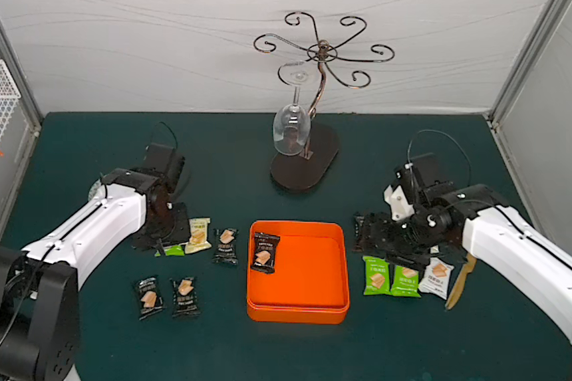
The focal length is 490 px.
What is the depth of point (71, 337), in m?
0.498
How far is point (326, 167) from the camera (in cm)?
112.2
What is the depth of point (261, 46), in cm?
90.2
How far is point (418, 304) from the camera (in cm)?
91.5
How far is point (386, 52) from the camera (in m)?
0.884
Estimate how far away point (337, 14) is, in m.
0.970
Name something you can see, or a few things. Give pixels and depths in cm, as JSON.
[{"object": "black cookie packet in box", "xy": [151, 302], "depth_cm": 90.4}, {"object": "black cookie packet", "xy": [185, 306], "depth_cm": 90.3}, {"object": "metal glass holder stand", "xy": [321, 149], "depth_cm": 114.4}, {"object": "clear wine glass", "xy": [292, 122], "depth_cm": 89.9}]
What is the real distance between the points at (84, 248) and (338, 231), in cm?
56.6
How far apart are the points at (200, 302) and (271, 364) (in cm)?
17.0
